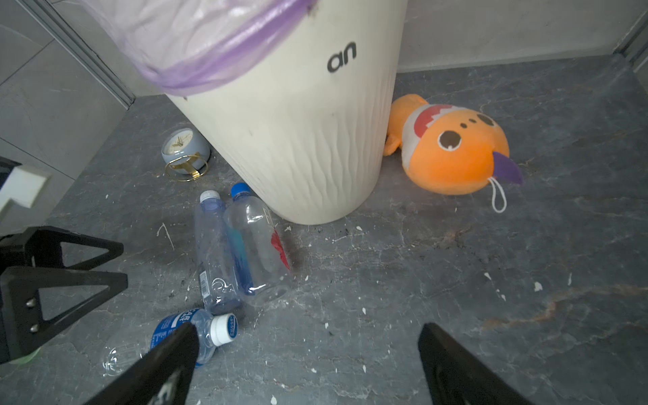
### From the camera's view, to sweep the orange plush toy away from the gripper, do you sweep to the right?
Yes

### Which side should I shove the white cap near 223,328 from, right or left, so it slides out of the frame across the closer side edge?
Right

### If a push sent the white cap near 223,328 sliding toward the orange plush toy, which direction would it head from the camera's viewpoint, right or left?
Right

